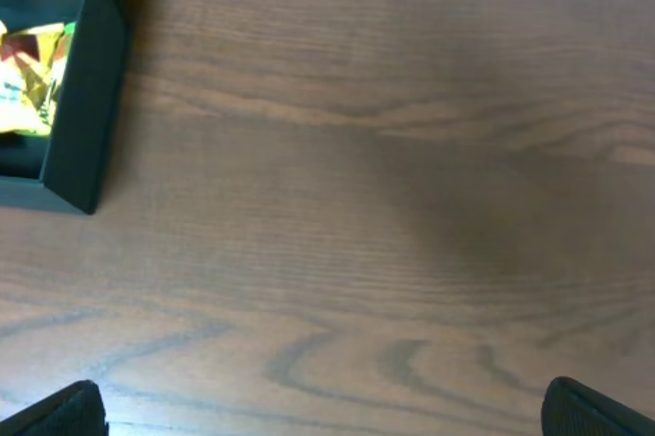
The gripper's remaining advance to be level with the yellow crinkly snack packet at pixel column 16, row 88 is 0.292 m.
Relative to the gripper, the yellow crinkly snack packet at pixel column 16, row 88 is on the left.
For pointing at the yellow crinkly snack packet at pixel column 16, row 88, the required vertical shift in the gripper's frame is up.
